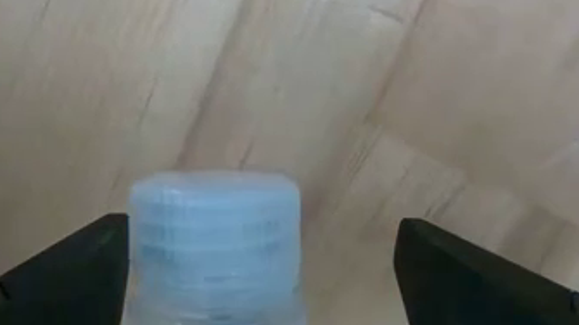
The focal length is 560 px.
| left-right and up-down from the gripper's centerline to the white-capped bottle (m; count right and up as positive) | -0.010, 0.004 |
